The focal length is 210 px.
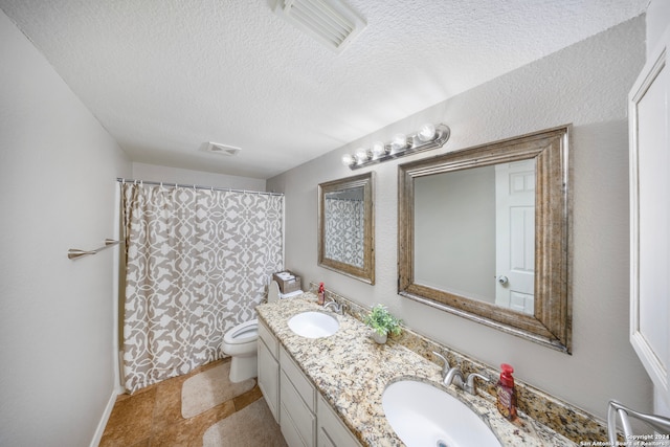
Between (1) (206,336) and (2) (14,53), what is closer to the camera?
(2) (14,53)

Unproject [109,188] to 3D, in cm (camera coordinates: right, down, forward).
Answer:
(-176, -27, 165)

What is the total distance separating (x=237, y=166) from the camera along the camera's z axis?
246 centimetres

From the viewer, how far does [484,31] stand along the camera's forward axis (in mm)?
715

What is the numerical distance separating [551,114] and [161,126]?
210 centimetres

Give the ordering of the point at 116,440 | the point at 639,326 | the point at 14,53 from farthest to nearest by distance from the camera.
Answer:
the point at 116,440, the point at 14,53, the point at 639,326

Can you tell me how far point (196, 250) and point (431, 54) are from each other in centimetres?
242

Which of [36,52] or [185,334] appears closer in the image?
[36,52]

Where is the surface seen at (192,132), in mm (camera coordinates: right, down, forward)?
(-1030, -656, 1521)

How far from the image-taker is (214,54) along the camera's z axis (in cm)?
83

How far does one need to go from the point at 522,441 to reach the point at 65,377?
78.3 inches

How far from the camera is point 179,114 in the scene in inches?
50.2

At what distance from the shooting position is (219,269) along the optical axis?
2264mm

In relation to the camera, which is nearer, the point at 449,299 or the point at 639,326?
the point at 639,326

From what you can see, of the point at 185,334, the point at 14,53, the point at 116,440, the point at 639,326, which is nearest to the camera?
the point at 639,326

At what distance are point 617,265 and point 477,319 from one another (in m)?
0.49

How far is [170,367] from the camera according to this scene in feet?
6.50

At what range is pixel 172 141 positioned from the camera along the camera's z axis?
1697 mm

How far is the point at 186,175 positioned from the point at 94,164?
135 centimetres

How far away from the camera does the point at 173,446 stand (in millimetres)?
1376

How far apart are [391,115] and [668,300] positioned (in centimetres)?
123

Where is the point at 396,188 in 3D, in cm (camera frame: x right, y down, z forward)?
(39, -22, 133)

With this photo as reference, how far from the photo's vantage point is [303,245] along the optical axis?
7.57 feet
